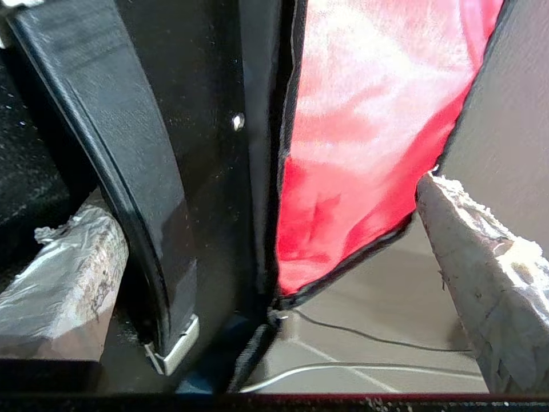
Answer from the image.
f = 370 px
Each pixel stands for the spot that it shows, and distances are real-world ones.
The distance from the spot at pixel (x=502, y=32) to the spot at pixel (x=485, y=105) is 0.060 metres.
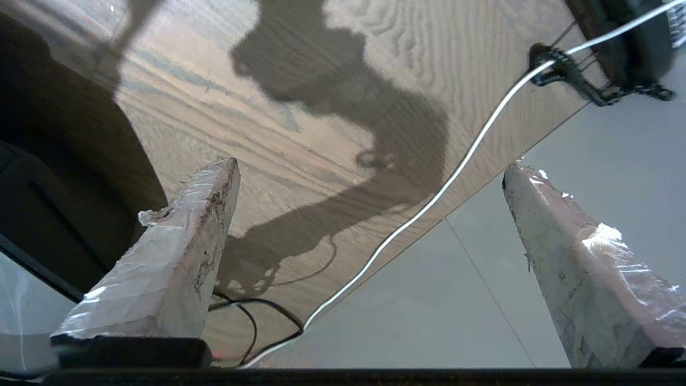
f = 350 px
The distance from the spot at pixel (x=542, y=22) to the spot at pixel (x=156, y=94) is 0.527 metres.
